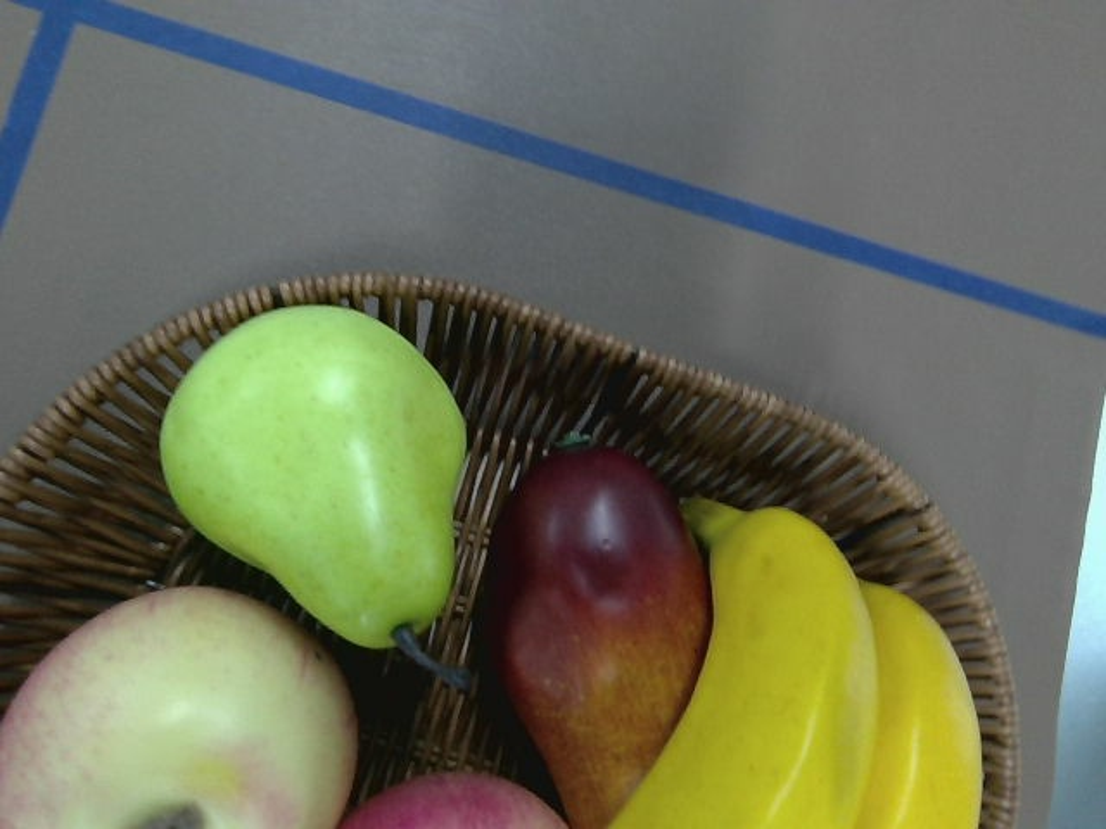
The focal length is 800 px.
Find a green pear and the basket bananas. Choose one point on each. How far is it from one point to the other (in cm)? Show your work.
Green pear: pixel (311, 467), depth ≈ 18.6 cm
Basket bananas: pixel (788, 691), depth ≈ 17.7 cm
Gap in the image plane ≈ 11.9 cm
Depth gap = 18.6 - 17.7 = 0.9 cm
Straight-line distance = sqrt(gap in the image plane^2 + depth gap^2) = sqrt(11.9^2 + 0.9^2) = 11.9 cm
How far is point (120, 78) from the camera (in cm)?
25.4
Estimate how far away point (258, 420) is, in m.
0.186
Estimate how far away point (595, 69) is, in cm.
28.6
